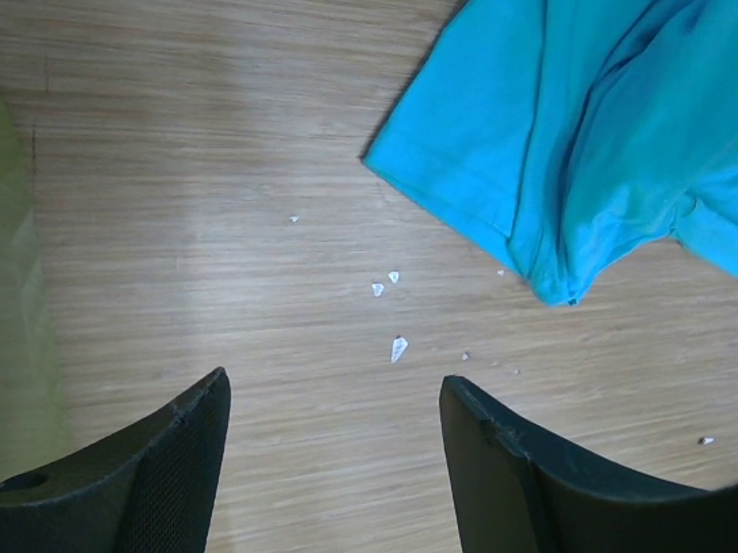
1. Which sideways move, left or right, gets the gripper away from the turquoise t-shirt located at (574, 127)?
left
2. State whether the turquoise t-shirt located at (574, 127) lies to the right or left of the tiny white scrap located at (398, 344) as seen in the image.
right
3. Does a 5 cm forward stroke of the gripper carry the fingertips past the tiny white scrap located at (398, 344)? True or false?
False
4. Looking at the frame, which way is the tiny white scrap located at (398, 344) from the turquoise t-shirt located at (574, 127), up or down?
down
